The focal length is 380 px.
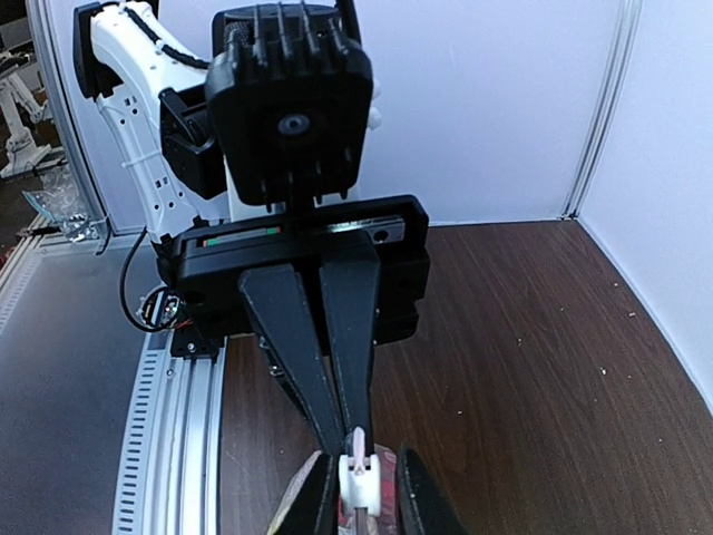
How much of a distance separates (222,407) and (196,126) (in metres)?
0.339

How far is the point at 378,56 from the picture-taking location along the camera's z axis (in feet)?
1.714

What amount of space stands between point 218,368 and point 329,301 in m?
0.406

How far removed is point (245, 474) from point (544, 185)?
767mm

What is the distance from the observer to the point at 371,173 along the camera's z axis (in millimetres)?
664

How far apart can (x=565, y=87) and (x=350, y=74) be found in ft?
2.372

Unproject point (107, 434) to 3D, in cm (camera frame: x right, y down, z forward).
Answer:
(-32.1, 21.3, 36.9)

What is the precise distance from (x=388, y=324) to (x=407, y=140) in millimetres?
523

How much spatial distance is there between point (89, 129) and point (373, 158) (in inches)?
20.30

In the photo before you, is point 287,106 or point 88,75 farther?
point 88,75

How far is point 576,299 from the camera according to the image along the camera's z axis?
22.32 inches

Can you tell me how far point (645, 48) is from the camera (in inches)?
18.91

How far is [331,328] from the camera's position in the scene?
0.115 m

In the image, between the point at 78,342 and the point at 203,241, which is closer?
the point at 203,241

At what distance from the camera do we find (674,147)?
1.545ft

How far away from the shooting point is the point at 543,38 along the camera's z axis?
528 mm

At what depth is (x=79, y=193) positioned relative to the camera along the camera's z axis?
22.19 inches

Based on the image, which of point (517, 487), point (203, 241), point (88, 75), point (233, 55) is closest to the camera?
point (233, 55)

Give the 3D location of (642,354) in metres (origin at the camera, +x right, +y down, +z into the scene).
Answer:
(0.447, 0.143, 0.477)

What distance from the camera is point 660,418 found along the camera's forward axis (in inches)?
15.46

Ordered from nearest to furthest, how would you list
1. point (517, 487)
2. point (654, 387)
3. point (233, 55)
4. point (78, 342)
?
point (233, 55) → point (517, 487) → point (654, 387) → point (78, 342)

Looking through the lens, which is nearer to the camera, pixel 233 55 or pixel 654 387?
pixel 233 55

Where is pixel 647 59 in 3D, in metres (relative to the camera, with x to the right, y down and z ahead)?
(0.526, -0.378, 0.483)
